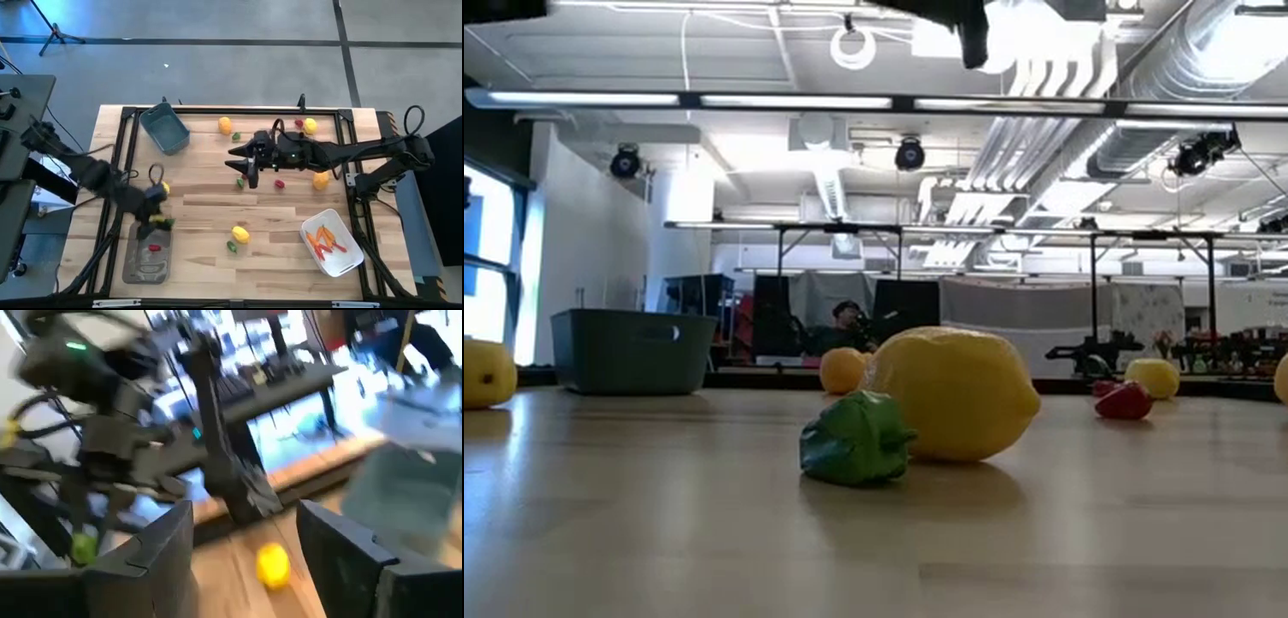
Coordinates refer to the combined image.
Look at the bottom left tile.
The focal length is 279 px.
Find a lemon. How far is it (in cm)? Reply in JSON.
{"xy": [272, 564], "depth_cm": 44.7}
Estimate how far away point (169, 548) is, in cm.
6.9
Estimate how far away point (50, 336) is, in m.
0.251
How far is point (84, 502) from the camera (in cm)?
26.7
